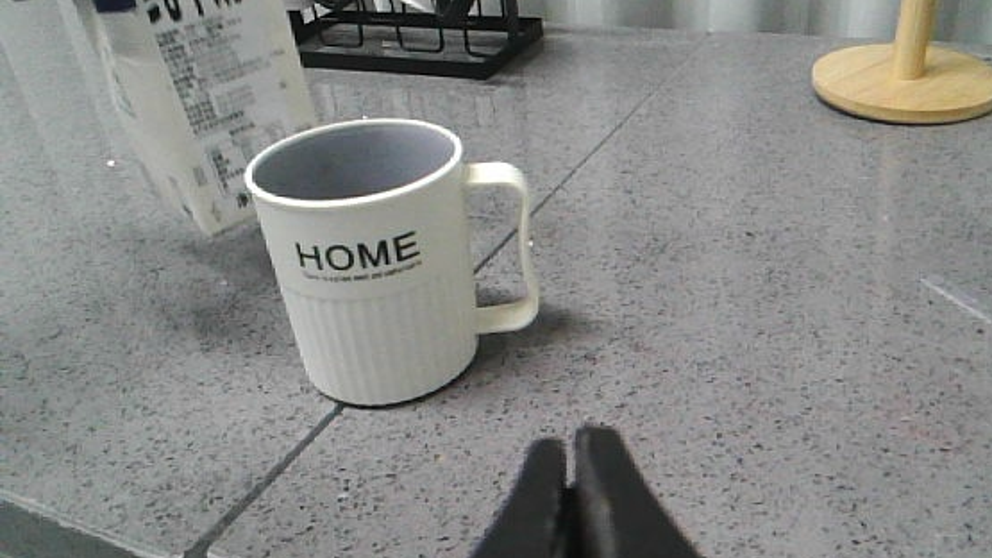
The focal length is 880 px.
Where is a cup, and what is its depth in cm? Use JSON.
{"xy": [360, 201], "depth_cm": 31.3}
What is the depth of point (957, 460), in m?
0.318
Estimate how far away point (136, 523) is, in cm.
31.5
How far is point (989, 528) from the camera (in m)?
0.291
